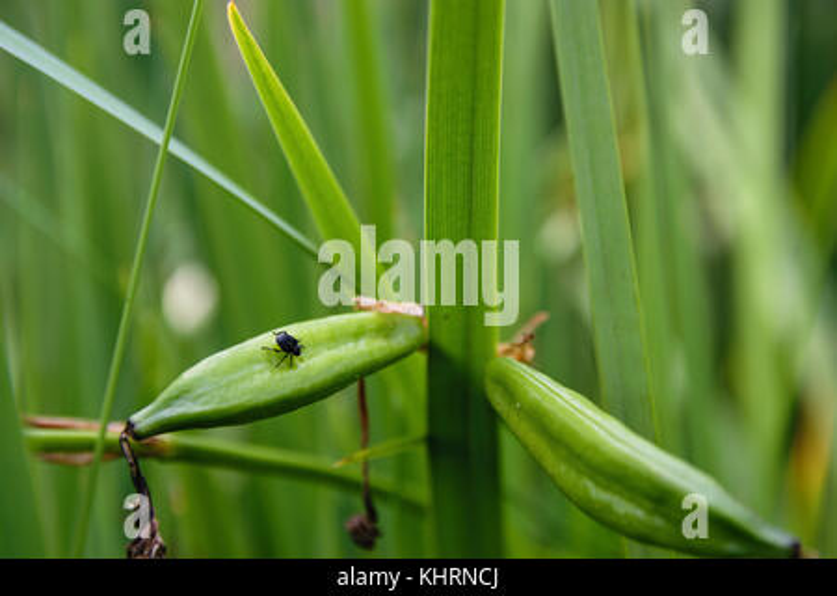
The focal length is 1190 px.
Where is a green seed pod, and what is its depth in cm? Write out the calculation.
Pixel: (624, 474)
Opposite edges: (486, 384), (791, 555)
Span in the image = √((791 - 486)² + (555 - 384)²) = 350 px
Physical span ≈ 5.2 cm
Depth = focal length × physical span / span in the image = 1190 × 5.2 / 350 = 17.7 cm
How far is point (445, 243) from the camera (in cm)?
19.6
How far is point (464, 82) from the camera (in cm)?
18.6
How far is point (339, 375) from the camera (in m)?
0.19
